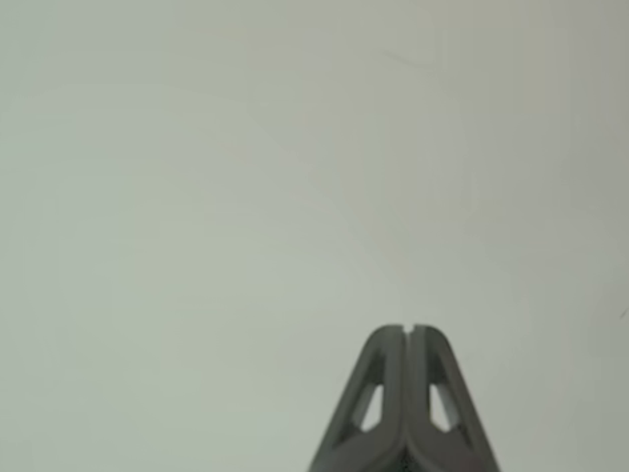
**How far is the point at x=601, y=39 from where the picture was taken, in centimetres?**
~57.4 centimetres

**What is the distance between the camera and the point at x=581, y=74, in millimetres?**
~588 millimetres

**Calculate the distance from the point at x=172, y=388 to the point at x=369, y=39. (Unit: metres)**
~0.440 metres

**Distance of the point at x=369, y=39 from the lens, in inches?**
~23.4 inches

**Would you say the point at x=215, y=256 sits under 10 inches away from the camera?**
No

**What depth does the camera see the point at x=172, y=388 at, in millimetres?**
~766 millimetres

